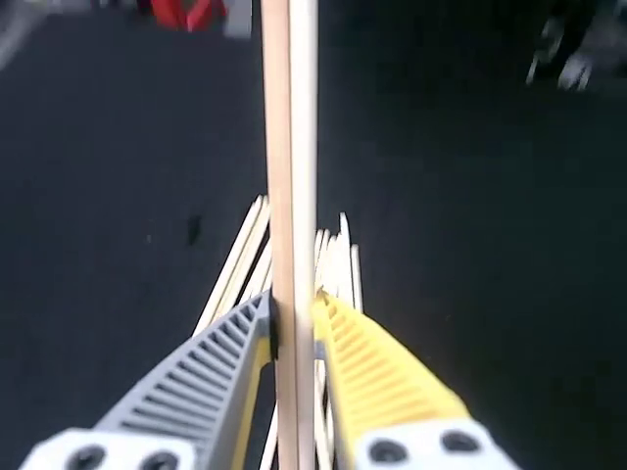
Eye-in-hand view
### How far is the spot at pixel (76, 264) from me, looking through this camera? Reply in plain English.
Relative to the camera, the spot at pixel (76, 264) sits at a depth of 0.326 m.

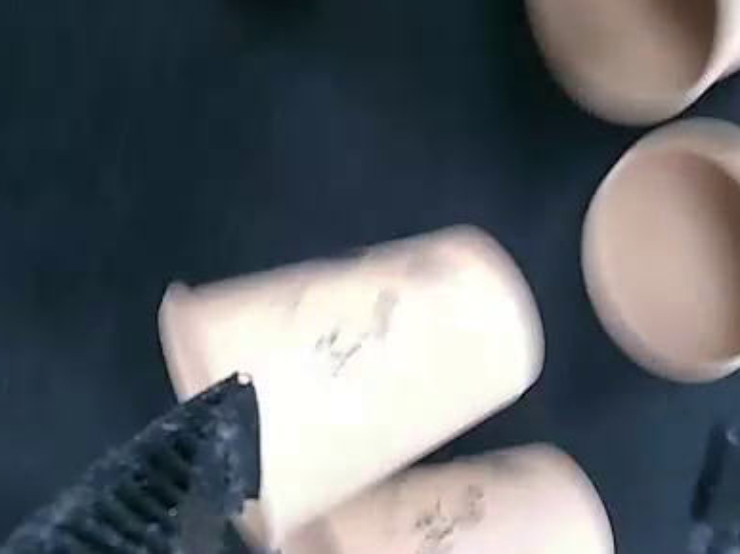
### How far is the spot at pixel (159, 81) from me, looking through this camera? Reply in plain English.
Relative to the camera, the spot at pixel (159, 81) sits at a depth of 0.245 m.

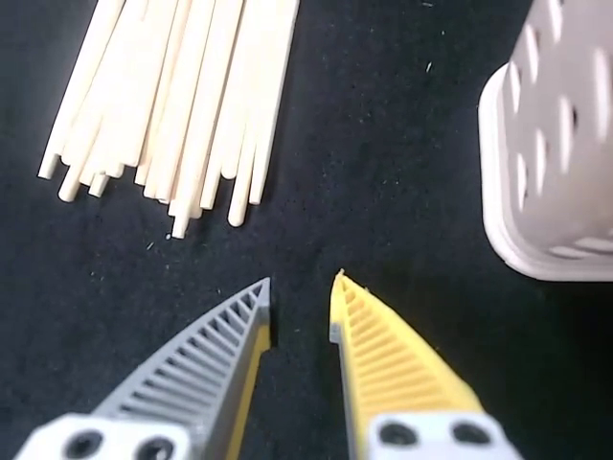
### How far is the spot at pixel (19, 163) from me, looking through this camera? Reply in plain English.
Relative to the camera, the spot at pixel (19, 163) sits at a depth of 0.185 m.

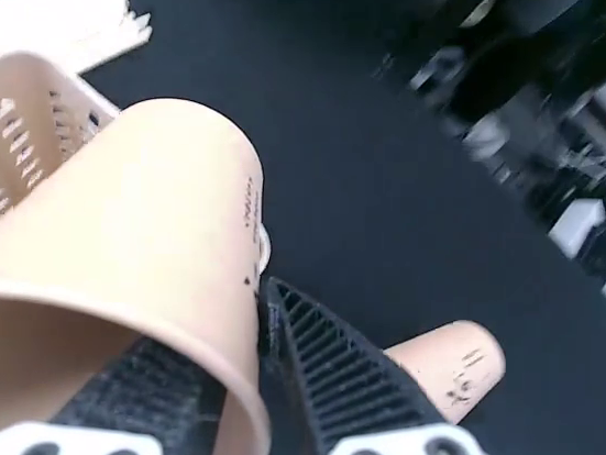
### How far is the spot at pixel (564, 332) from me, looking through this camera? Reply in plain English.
Relative to the camera, the spot at pixel (564, 332) sits at a depth of 0.451 m.

